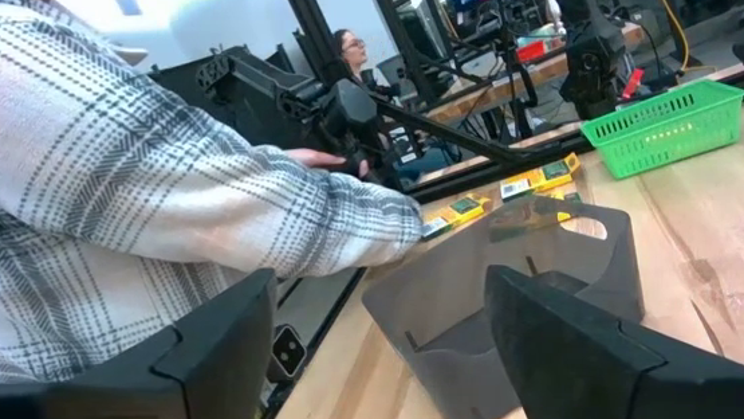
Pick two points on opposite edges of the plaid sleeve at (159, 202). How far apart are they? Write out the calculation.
Physical span ~ 14.0 cm
Endpoints: (134, 254), (204, 112)
Apparent span = sqrt((204 - 134)**2 + (254 - 112)**2) = 158 px
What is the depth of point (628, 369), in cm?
6.3
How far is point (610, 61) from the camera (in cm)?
60.5
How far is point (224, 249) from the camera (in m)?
0.39
